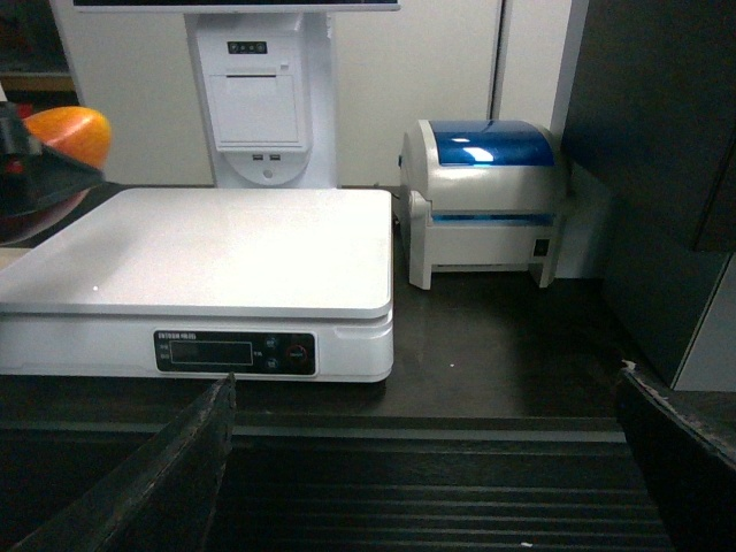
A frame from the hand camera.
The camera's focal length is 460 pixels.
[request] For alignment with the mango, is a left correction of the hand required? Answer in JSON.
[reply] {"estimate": true}
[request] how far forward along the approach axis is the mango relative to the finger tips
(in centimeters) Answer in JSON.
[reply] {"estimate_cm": 24.7}
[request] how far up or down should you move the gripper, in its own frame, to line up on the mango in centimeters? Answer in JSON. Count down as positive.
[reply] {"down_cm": -0.3}
